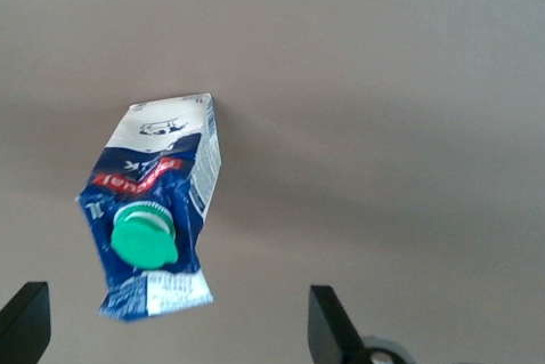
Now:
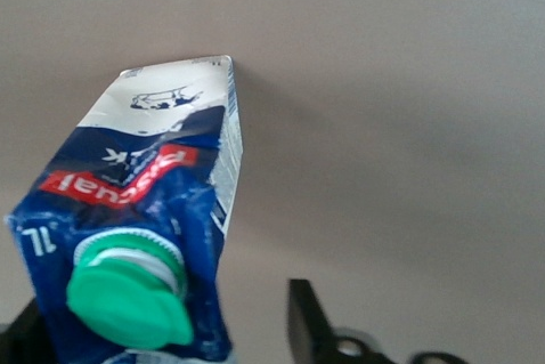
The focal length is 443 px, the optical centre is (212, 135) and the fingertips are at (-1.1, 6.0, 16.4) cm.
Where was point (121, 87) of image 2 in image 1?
[132, 118]
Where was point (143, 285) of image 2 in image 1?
[152, 229]
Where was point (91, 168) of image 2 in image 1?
[119, 172]
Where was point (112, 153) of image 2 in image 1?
[129, 163]
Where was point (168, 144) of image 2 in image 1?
[164, 157]
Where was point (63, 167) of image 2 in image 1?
[102, 171]
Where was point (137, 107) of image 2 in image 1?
[144, 133]
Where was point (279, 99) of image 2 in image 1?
[248, 125]
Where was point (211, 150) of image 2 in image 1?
[190, 160]
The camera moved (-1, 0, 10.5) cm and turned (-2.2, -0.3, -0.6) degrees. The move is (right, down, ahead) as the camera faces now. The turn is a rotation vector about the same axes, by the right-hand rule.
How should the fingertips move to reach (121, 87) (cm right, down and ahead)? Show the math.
Same point in image 1: (132, 118)
Lens distortion: small, but the shift is too small to rely on once the turn is undone
Depth by eye ≈ 25.0 cm
Right of the camera = (x - centre x) × depth / focal length = (121 - 212) × 25.0 / 443 = -5.1 cm
Down from the camera = (y - centre y) × depth / focal length = (87 - 135) × 25.0 / 443 = -2.7 cm
From the fingertips = (right, down, depth) - fingertips = (-5.1, -2.7, 25.0) - (-1.1, 6.0, 16.4) = (-4.0, -8.7, 8.6) cm
Is that point where the fingertips would close? no
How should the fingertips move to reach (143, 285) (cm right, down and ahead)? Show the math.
Same point in image 1: (152, 229)
Lens distortion: small
Without the rotation = (152, 229) rotated by (2.2, 0.3, 0.6) degrees = (154, 211)
Shift in y = 211 - 285 = -74 px
Pixels from centre = 211 - 135 = 76 px
Depth = (focal length × move down - pixels from centre × move ahead) / shift = (443 × 0 - 76 × 10.5) / (-74) = (0 - 798) / (-74) = -798 / (-74) = 10.8 cm
Right of the camera = (x - centre x) × depth / focal length = (143 - 212) × 10.8 / 443 = -1.7 cm
Down from the camera = (y - centre y) × depth / focal length = (285 - 135) × 10.8 / 443 = 3.7 cm
From the fingertips = (right, down, depth) - fingertips = (-1.7, 3.7, 10.8) - (-1.1, 6.0, 16.4) = (-0.6, -2.3, -5.6) cm
Is that point where the fingertips would close? no
